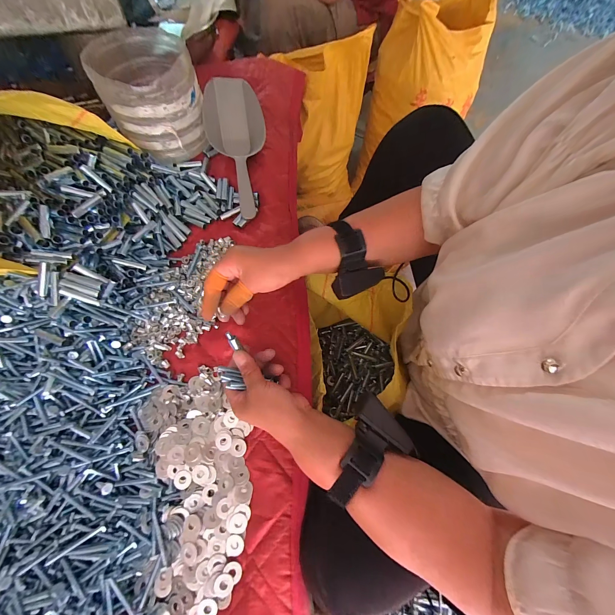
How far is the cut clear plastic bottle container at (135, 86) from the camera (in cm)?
48.6
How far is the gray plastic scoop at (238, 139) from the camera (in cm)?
51.8
